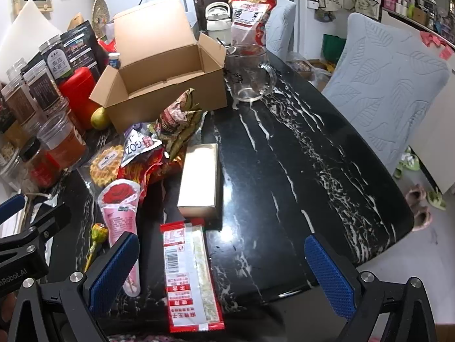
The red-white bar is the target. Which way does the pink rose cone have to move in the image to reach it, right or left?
Right
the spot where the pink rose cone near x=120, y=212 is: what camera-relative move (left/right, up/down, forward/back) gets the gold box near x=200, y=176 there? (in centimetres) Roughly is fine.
11 centimetres to the left, 5 centimetres down, 1 centimetre back
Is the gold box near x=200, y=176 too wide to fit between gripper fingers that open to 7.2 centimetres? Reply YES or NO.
NO
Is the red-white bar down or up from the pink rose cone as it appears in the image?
Down
